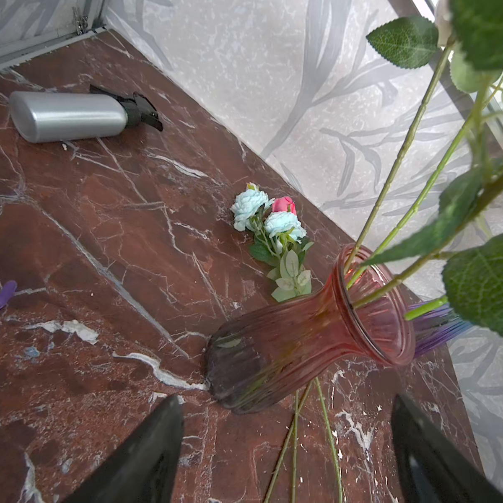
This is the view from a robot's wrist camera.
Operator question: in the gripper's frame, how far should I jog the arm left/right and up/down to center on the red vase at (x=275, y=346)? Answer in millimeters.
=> 8 mm to the left; 107 mm down
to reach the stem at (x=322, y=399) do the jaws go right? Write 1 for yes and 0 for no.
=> 1
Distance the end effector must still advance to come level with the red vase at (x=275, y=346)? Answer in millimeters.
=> around 138 mm
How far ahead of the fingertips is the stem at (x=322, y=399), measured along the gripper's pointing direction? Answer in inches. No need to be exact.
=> around 9 in
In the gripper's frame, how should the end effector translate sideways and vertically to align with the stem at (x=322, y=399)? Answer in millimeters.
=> 60 mm to the right; 298 mm down
